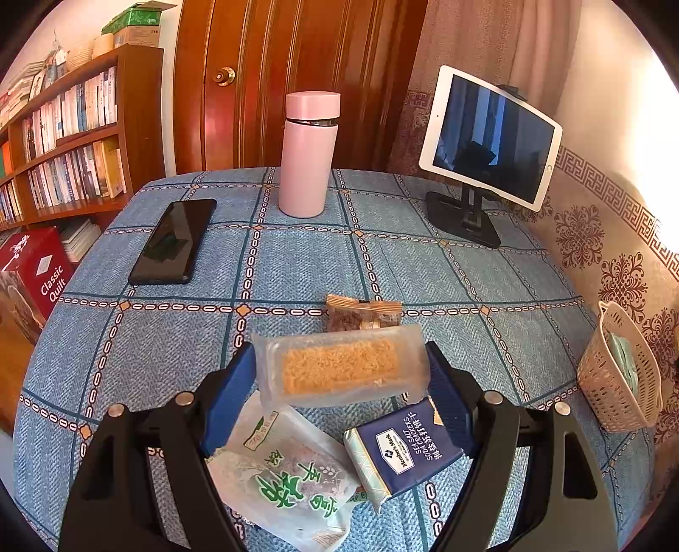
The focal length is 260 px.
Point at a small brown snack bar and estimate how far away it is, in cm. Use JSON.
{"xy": [361, 316], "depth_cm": 20.6}
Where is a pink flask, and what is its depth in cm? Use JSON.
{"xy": [310, 152], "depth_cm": 27.8}
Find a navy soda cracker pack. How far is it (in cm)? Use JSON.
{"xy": [403, 450], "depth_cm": 13.1}
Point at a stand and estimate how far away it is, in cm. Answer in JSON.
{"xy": [464, 218], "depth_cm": 37.4}
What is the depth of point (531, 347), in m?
0.226
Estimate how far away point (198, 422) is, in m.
0.061
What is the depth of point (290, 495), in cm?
10.0
